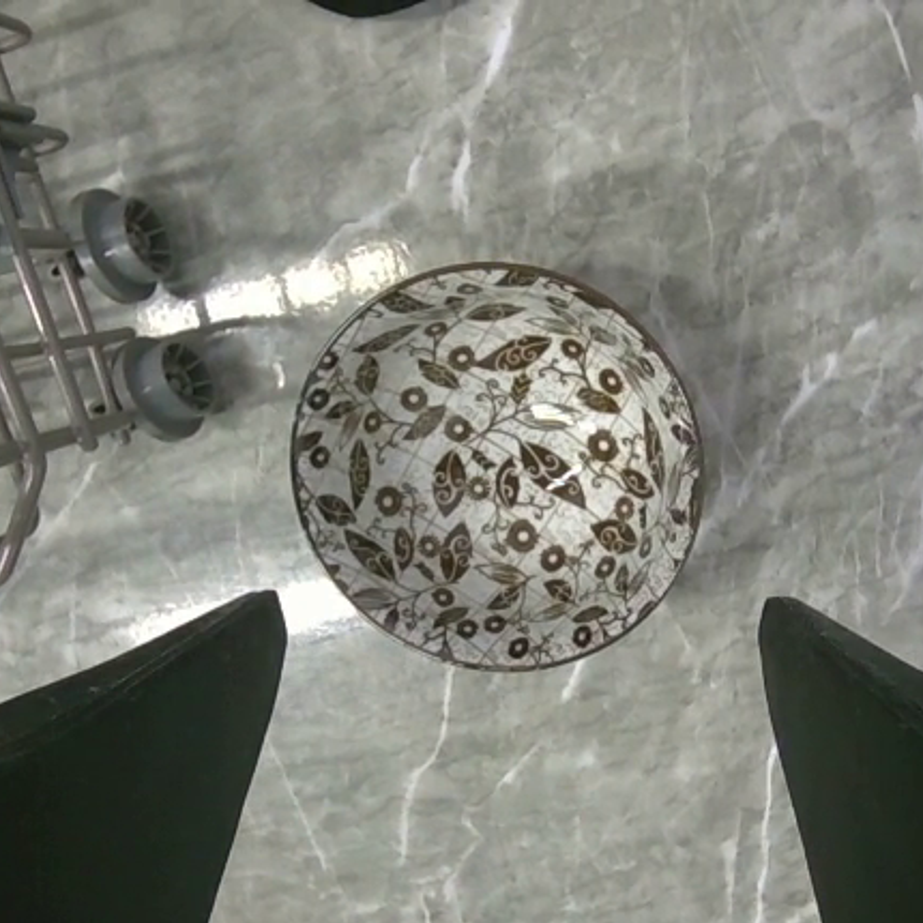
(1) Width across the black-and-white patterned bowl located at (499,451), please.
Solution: From the image, the width of the black-and-white patterned bowl located at (499,451) is estimated at 4.6 inches.
